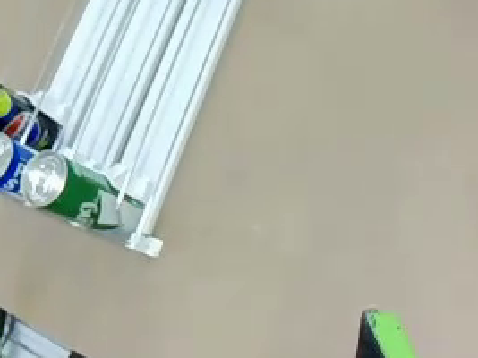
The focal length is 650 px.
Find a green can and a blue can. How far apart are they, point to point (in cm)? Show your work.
Green can: at (59, 185), depth ≈ 55.2 cm
Blue can: at (0, 161), depth ≈ 59.3 cm
Gap across the image ≈ 6.8 cm
Depth gap = 59.3 - 55.2 = 4.1 cm
Total distance = √(gap across the image² + depth gap²) = √(6.8² + 4.1²) = 7.9 cm
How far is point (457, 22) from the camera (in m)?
0.585
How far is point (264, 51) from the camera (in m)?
0.674
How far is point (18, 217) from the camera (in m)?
0.752
